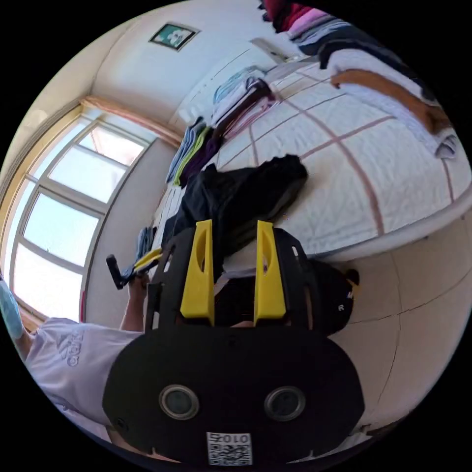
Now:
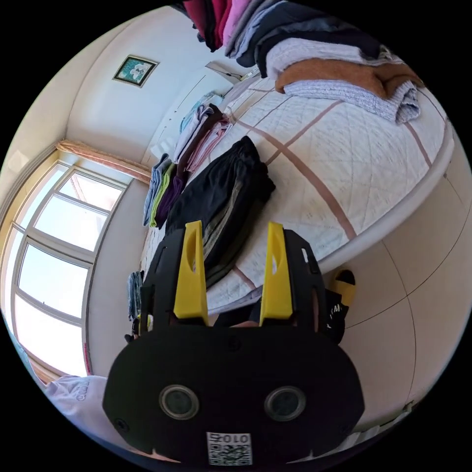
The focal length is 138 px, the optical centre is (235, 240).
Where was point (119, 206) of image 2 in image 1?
[139, 162]
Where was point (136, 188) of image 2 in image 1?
[160, 147]
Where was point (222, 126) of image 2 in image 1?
[268, 101]
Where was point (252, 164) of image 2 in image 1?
moved
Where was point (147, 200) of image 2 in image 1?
[175, 158]
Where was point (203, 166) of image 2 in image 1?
[242, 136]
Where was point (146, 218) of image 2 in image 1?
[171, 175]
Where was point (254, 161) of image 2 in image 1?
moved
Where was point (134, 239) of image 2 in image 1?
[150, 197]
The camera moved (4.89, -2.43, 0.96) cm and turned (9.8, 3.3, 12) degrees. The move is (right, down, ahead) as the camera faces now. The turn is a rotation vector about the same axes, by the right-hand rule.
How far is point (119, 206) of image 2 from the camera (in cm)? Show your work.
Same point in image 1: (139, 162)
Lens distortion: too large to triangulate
Estimated depth ≈ 135.3 cm
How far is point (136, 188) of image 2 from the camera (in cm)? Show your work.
Same point in image 1: (160, 147)
Lens distortion: too large to triangulate
Estimated depth ≈ 164.3 cm
